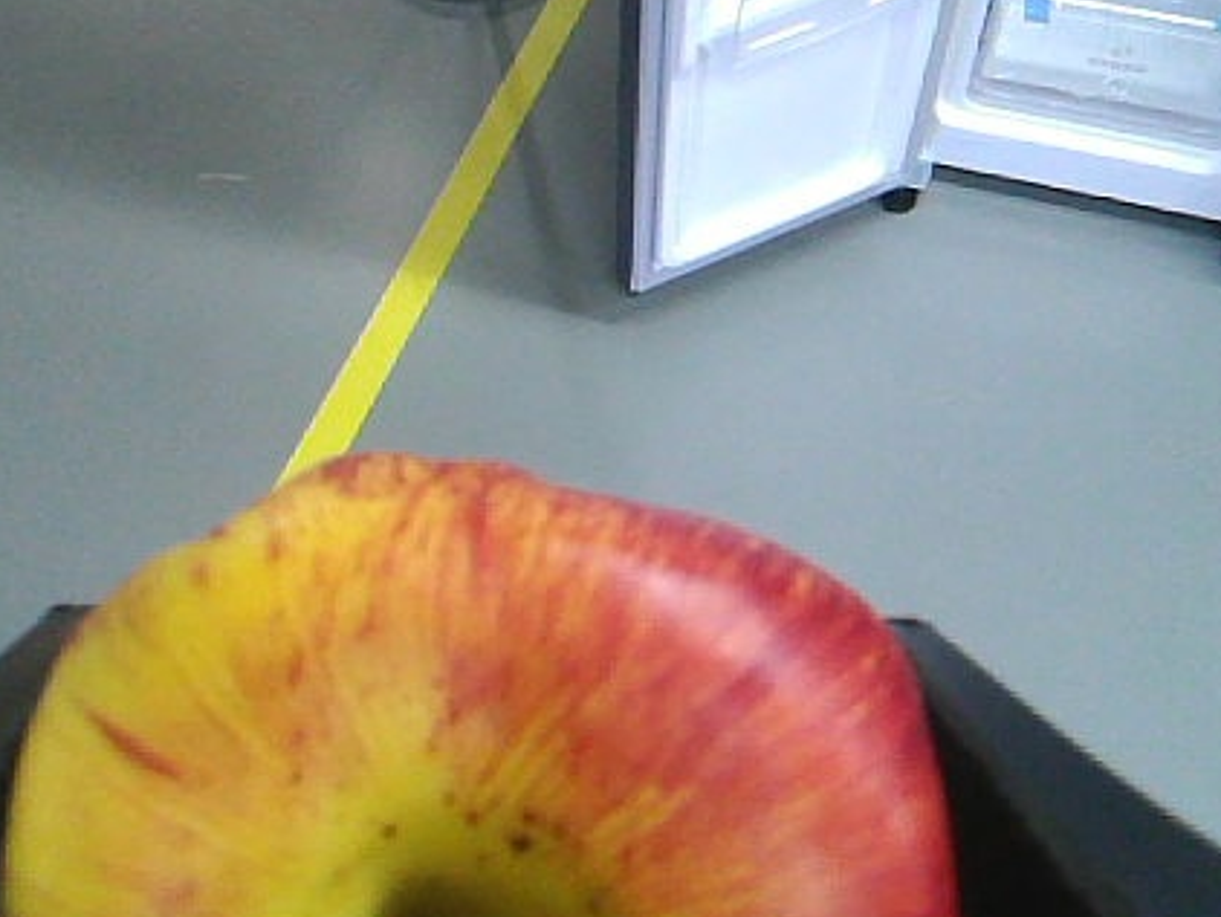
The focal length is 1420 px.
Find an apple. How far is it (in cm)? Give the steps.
Pixel: (458, 779)
Opposite edges: (15, 776), (938, 776)
Size in the image = 938 - 15 = 923 px
Actual size ≈ 5.9 cm
Depth = focal length * actual size / size in the image = 1420 * 5.9 / 923 = 9.1 cm
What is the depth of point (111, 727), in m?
0.090
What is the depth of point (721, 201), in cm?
155.6
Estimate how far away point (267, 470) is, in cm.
153.9
